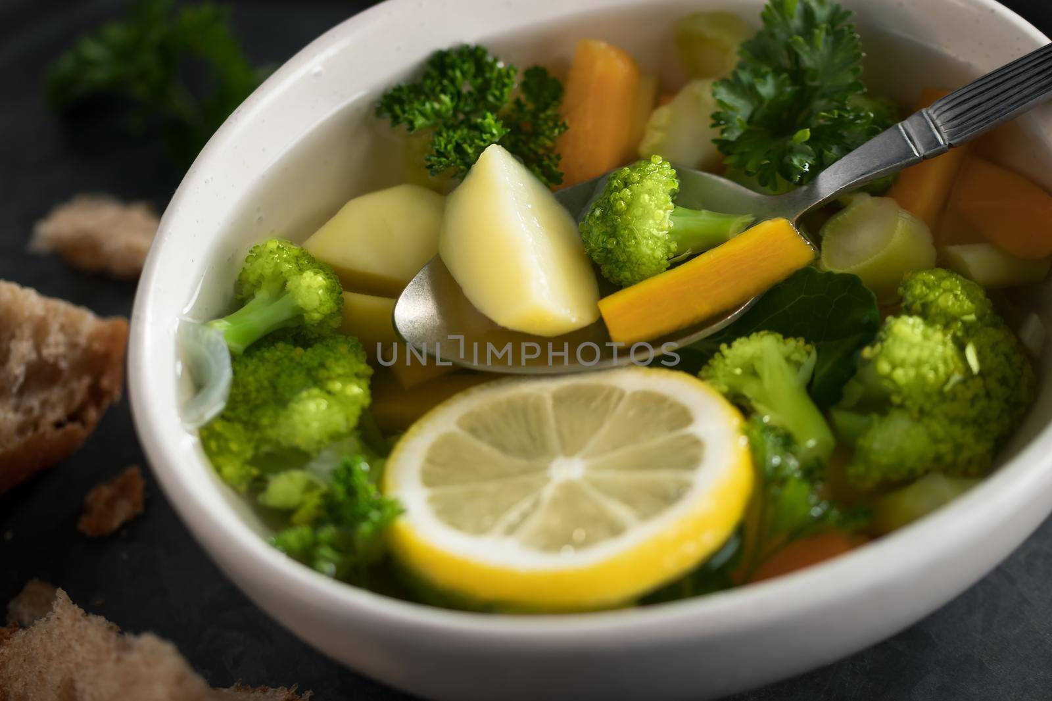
Tell me the width of the potato chunk at [517, 250] in the real world.
2.2 centimetres

Tell me the width of the broccoli floret at [935, 387] in the real world.
3.5 centimetres

Tell me the width of the orange carrot piece at [706, 282] in the real world.
1.0 centimetres

Determine the length of the lemon slice at [569, 487].
5.4 centimetres

